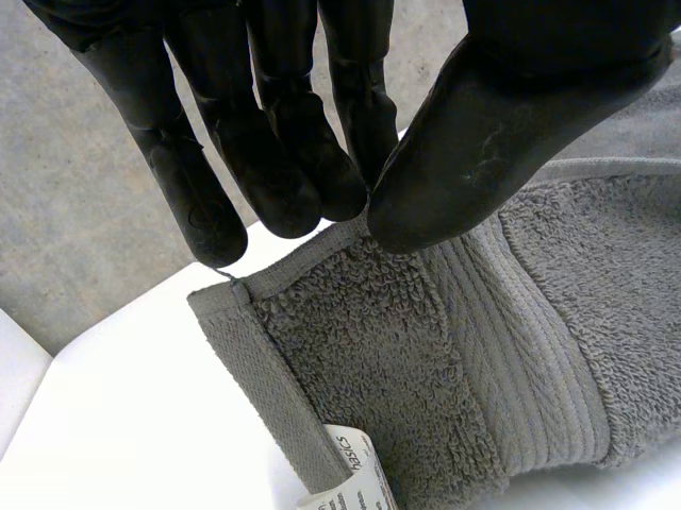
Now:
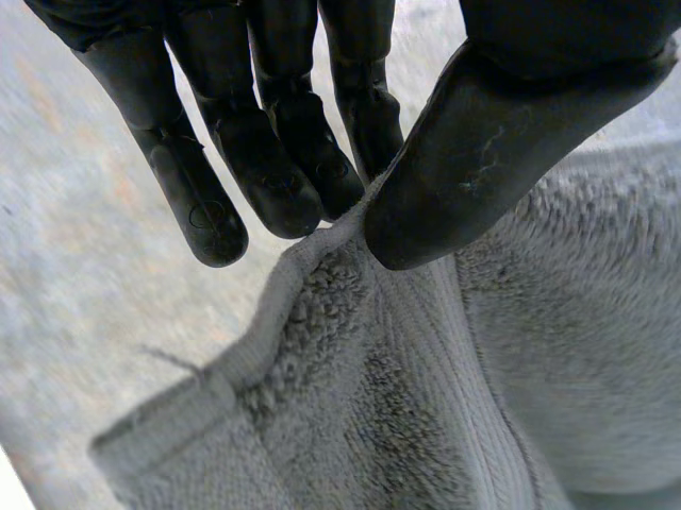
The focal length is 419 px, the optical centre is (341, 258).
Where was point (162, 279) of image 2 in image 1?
[68, 86]
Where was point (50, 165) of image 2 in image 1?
out of view
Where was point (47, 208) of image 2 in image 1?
out of view
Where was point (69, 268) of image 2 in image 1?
out of view
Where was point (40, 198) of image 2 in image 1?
out of view
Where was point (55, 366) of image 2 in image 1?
out of view
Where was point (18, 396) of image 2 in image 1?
out of view
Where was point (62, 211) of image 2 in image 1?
out of view
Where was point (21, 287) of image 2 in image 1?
out of view
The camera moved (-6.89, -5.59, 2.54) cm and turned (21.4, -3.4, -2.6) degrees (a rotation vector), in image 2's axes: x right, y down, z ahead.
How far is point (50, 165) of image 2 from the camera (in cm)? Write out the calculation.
Match in image 1: out of view, so can't triangulate
Depth by eye ≈ 57.3 cm
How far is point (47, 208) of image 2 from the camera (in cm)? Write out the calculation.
Match in image 1: out of view, so can't triangulate
Depth by eye ≈ 56.9 cm
